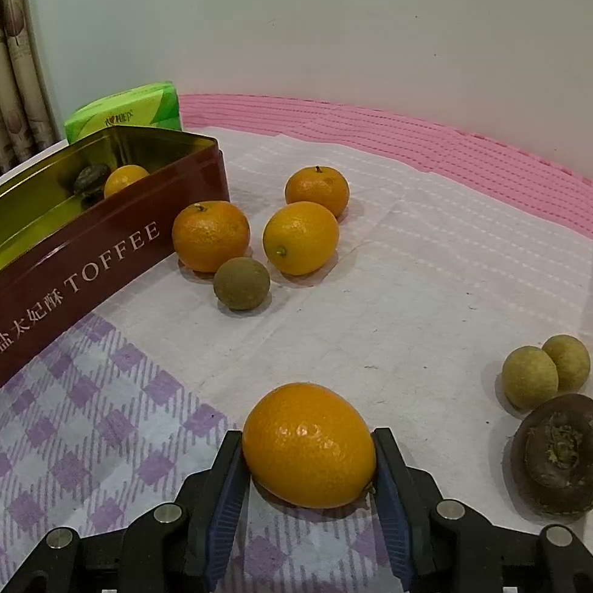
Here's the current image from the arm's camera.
- Suppose I mirror this picture across its horizontal axis. Would the dark fruit seen at (565,452) then appear on the left or right?
- right
- Relative to the dark fruit seen at (565,452), is the camera's pointing error a rightward one?
- no
